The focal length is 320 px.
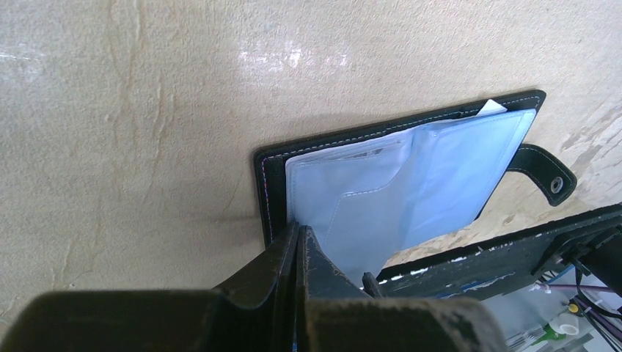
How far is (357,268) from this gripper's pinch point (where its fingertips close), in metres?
0.07

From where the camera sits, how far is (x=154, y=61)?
0.297 ft

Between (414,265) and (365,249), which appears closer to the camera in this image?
(365,249)

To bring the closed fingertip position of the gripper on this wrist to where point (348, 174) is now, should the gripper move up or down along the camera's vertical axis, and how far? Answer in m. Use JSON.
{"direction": "up", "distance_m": 0.026}

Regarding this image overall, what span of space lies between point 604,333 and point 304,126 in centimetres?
87.3

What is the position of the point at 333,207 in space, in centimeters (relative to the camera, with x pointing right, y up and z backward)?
(0.8, -1.4, -15.4)

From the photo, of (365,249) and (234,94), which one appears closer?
(234,94)

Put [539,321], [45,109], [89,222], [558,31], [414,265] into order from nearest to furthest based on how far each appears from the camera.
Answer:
[45,109] < [89,222] < [558,31] < [414,265] < [539,321]

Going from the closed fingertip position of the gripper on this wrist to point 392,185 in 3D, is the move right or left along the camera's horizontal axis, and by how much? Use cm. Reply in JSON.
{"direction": "right", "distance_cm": 4.7}

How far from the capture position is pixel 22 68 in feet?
0.26

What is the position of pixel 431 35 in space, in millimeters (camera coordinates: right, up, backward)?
(45, 56, -121)

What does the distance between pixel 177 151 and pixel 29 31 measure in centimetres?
4.9

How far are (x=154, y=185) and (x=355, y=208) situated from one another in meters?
0.09

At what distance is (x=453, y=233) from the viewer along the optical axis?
248mm

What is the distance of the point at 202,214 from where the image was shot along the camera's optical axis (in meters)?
0.14

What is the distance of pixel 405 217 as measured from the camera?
18.4 centimetres

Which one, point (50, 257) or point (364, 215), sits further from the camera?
point (364, 215)

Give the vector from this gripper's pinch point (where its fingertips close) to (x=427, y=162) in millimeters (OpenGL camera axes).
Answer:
(64, 33, -11)

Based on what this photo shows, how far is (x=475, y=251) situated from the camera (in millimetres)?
288

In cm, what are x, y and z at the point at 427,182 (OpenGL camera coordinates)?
(6.0, -0.2, -17.0)

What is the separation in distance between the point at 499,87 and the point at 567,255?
32.5 cm

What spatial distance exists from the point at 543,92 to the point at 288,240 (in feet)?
0.54

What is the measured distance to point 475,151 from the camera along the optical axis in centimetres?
16.9

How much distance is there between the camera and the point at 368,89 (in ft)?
0.41

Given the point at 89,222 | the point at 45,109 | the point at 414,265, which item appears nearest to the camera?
the point at 45,109

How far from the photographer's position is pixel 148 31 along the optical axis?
8.5cm

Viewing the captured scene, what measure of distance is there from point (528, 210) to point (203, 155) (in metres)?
0.28
